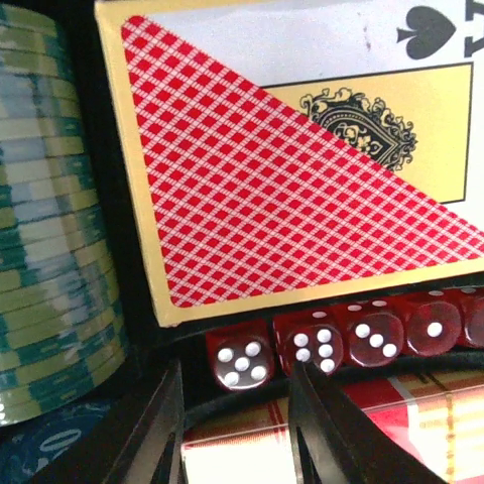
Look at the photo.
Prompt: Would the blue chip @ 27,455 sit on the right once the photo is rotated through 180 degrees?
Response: Yes.

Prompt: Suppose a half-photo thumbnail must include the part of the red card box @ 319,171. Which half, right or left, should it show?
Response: Right.

